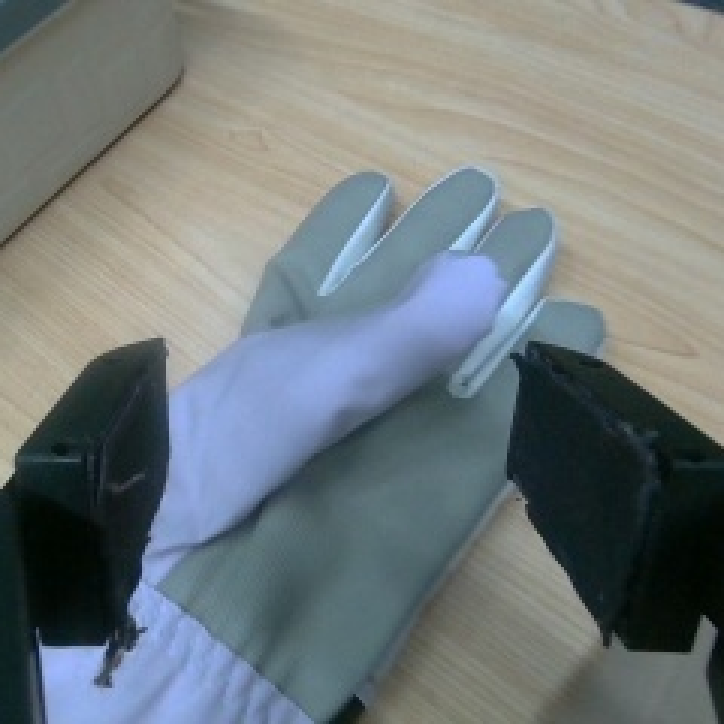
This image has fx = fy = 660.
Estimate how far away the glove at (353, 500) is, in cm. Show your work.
True size ~ 9.1 cm
Edge pixels: (182, 387), (451, 566)
Size in pixels = sqrt((451 - 182)**2 + (566 - 387)**2) = 323 px
Depth = focal length * true size / size in pixels = 660 * 9.1 / 323 = 18.6 cm
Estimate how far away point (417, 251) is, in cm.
22.8
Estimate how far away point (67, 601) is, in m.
0.074
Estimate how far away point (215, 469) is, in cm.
18.2
